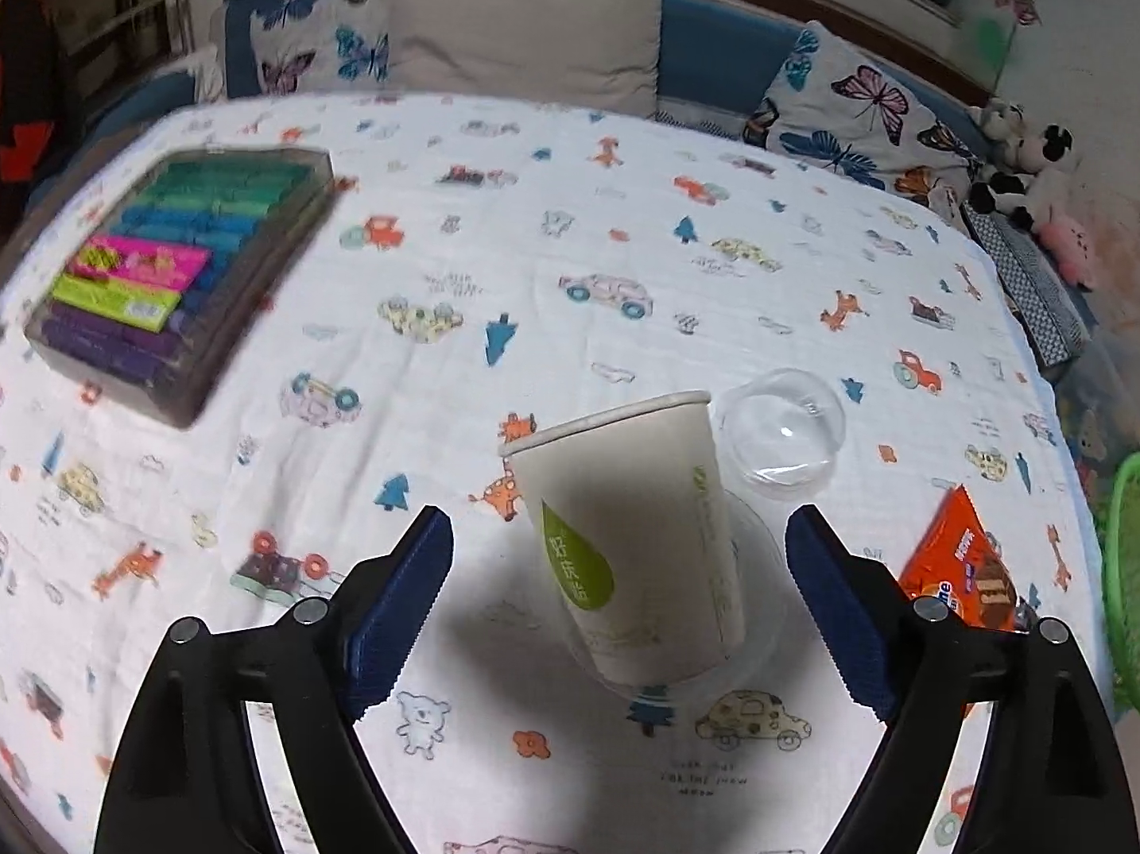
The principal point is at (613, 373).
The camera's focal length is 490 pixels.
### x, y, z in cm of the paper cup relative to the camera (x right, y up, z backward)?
(0.2, -3.0, -13.0)

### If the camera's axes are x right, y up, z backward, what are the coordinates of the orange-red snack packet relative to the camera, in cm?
(17.2, -9.2, -19.2)

